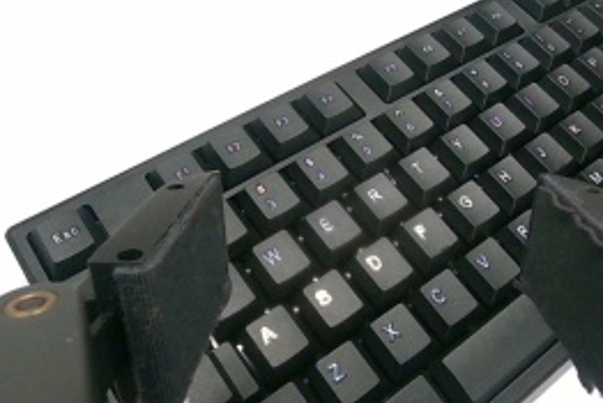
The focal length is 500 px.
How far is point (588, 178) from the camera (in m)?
0.17
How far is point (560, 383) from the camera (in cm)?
15.8
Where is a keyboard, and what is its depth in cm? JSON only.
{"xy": [385, 348], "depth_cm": 13.8}
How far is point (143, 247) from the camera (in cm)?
7.7
